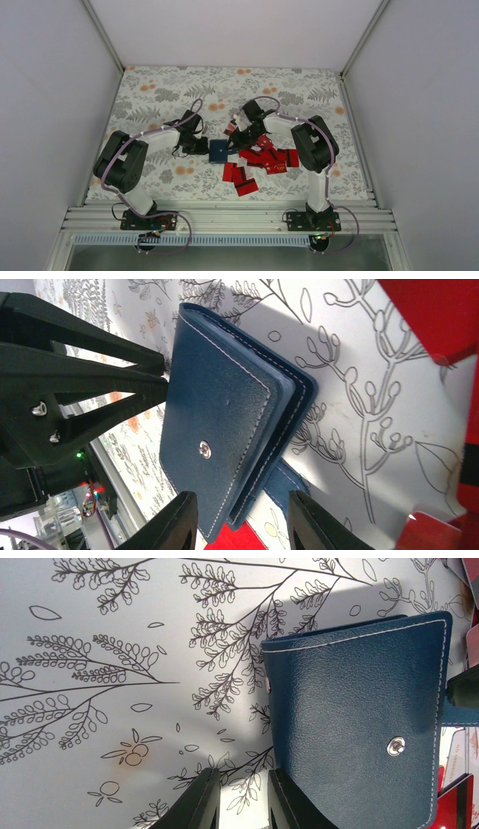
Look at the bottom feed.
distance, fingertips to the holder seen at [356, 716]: 49 millimetres.
